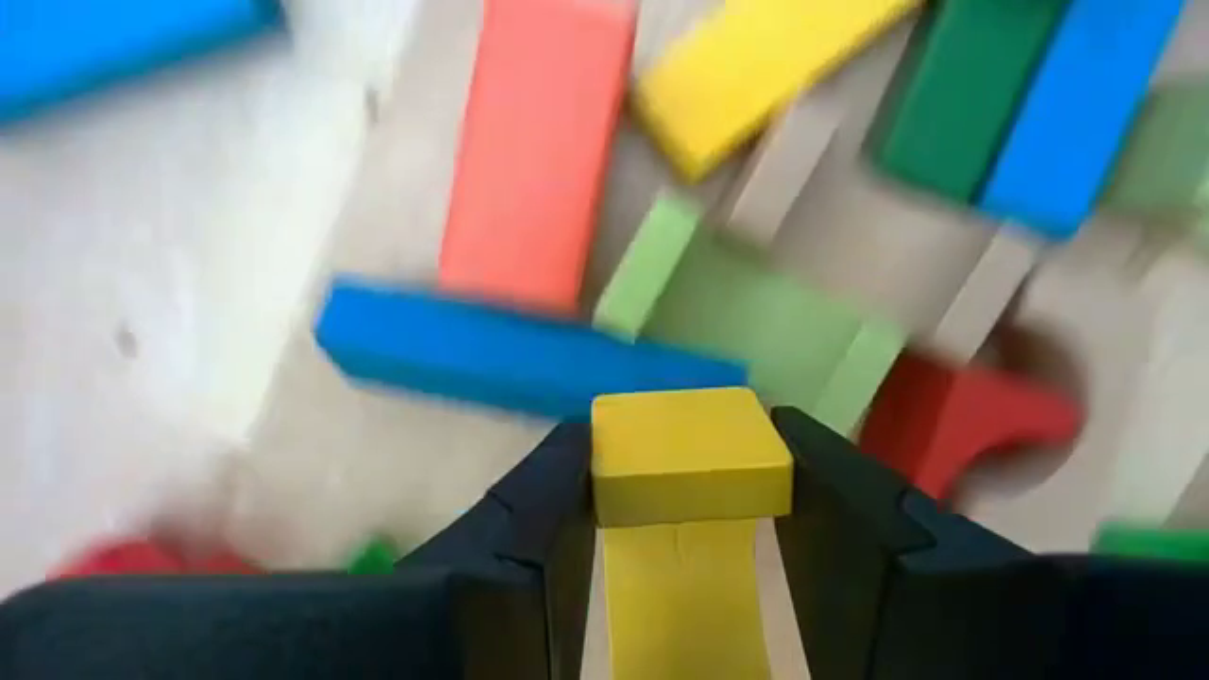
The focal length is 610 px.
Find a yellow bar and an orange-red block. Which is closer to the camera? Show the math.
Yellow bar: at (682, 592), depth ≈ 9.7 cm
Orange-red block: at (556, 44), depth ≈ 11.7 cm
Comparison: 9.7 < 11.7
Closer: yellow bar
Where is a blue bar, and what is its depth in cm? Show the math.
Pixel: (429, 342)
Opposite edges: (520, 409), (538, 319)
Span in pixels = √((538 - 520)² + (409 - 319)²) = 92 px
Real span ≈ 2.1 cm
Distance from the camera = focal length · real span / span in pixels = 610 · 2.1 / 92 = 13.9 cm
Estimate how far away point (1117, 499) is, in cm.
16.7
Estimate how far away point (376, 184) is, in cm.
14.7
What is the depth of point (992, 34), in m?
0.134
